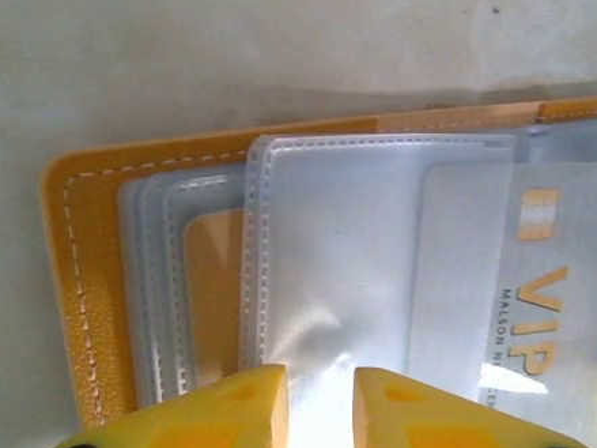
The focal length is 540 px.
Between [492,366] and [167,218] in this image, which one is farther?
[492,366]

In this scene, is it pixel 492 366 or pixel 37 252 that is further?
pixel 492 366

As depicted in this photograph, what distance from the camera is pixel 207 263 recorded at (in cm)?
8.7

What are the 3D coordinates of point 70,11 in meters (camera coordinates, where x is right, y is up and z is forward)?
(-0.033, 0.031, 0.076)

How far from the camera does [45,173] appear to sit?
0.255 ft

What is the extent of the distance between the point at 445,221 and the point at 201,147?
0.048 metres

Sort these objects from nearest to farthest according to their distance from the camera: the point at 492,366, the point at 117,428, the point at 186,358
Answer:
the point at 117,428 < the point at 186,358 < the point at 492,366

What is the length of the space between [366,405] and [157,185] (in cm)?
4.4

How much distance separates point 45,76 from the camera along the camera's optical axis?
7.7 cm

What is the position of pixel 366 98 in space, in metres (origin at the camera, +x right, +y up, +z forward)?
(0.013, 0.024, 0.102)

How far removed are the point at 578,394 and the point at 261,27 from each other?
0.113 metres

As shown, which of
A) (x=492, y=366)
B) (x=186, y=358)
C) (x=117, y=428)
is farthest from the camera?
(x=492, y=366)

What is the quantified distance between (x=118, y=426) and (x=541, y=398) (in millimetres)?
98

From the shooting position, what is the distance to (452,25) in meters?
0.105

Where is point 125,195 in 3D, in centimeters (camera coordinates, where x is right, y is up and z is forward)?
(-2.5, 0.4, 8.0)

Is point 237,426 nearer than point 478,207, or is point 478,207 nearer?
point 237,426

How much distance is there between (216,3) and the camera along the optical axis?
84 mm

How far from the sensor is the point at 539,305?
4.55 inches

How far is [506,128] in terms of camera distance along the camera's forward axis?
0.344 ft

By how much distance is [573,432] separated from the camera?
135 mm

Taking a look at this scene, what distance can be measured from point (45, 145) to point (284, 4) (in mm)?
44

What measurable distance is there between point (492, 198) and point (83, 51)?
77mm

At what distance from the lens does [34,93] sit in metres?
0.077
